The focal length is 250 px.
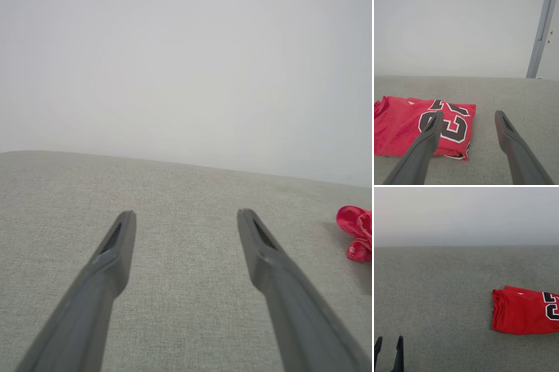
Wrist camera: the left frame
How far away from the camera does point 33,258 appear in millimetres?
265

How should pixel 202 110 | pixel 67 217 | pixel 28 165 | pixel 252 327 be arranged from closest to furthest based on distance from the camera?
pixel 252 327 → pixel 67 217 → pixel 28 165 → pixel 202 110

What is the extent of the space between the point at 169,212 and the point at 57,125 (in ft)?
1.524

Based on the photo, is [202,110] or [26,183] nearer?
[26,183]

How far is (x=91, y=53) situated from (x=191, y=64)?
227 millimetres

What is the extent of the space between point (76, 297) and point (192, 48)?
60.1 cm

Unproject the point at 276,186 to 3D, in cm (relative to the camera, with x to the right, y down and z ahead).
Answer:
(17.3, -0.1, 48.2)

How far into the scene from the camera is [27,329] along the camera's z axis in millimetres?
209

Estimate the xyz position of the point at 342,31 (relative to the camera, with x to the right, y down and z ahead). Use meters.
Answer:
(0.360, -0.355, 0.556)

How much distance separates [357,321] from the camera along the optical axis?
0.250 metres

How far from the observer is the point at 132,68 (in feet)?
1.921

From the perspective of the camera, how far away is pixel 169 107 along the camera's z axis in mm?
636

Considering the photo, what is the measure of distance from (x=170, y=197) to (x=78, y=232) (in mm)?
140

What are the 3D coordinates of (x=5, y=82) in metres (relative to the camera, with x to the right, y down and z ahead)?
(-0.425, -0.246, 0.589)

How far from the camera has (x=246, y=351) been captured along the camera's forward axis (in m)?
0.217

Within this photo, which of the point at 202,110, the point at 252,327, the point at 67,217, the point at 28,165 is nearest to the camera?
the point at 252,327

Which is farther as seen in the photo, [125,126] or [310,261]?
[125,126]

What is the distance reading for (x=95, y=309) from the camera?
0.067 metres

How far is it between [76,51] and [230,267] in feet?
1.848

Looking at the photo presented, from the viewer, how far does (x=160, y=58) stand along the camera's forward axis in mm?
572

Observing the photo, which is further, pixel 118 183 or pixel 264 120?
pixel 264 120

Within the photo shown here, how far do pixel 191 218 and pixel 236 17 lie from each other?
1.487ft

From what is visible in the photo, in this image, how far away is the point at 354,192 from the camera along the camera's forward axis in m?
0.508
